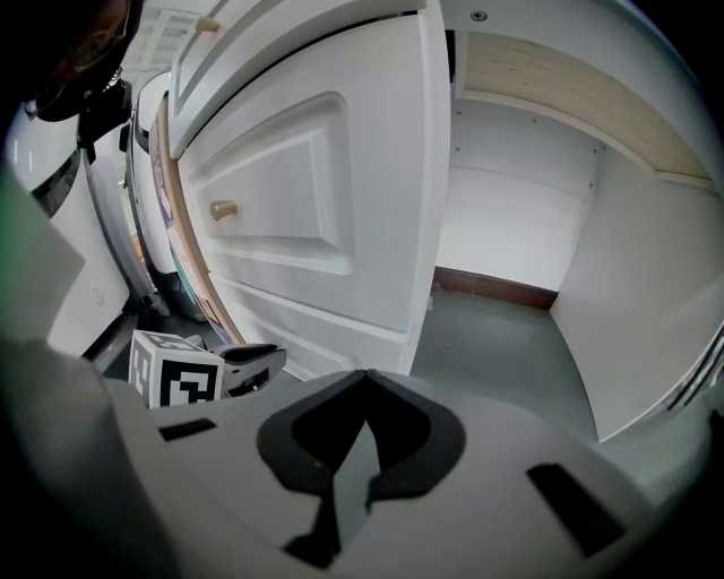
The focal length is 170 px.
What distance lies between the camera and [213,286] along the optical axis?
0.292 meters

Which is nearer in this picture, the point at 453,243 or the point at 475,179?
the point at 475,179

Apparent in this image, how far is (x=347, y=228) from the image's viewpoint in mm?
113

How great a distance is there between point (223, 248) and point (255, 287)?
7.8 cm

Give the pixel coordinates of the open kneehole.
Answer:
[532, 225]

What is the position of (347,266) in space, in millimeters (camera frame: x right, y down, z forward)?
(-15, -17, 129)

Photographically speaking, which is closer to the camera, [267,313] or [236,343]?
[267,313]

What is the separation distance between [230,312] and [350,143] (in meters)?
0.394

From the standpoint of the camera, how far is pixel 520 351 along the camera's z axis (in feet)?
1.406

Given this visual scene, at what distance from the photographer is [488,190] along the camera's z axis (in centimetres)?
46.6

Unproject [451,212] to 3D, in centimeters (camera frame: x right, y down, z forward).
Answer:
(31.0, -28.2, 55.9)

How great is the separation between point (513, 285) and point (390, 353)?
734mm

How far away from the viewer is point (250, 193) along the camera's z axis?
0.128 m

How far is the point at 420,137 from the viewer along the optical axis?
68 mm

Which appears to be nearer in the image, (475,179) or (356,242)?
(356,242)

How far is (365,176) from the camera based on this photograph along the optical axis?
0.291ft

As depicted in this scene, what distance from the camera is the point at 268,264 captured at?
0.550 ft

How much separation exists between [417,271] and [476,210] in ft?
1.996
